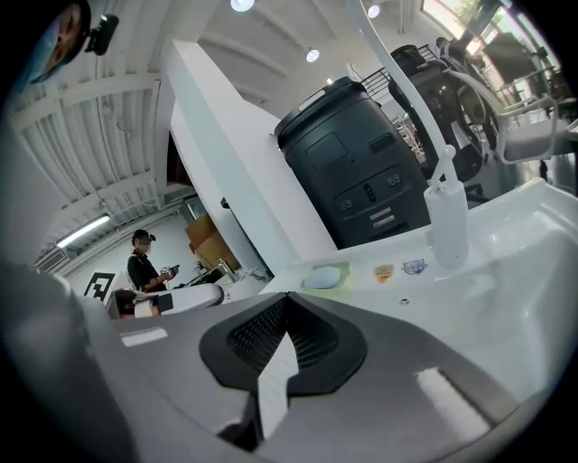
Operator: Please verify whether the lens is less than 20 centimeters from the spot at pixel (265, 218). Write 1 for yes and 0 for no.
Robot: 0
Operator: Compare the depth of the spot at pixel (341, 297) and the spot at pixel (193, 131); which is closer to the camera?
Robot: The spot at pixel (341, 297).
Operator: Does the camera see the spot at pixel (276, 175) from a shorter distance than the spot at pixel (272, 102)? Write 1 for yes and 0 for no.
Robot: 1
Operator: For this image, is the camera closer to the spot at pixel (205, 190) or not, when compared with the spot at pixel (168, 234)? Write 1 for yes and 0 for no.
Robot: 1
Operator: How far apart, point to point, are the spot at pixel (168, 234) and the spot at pixel (193, 131)?
Robot: 312.3 centimeters.
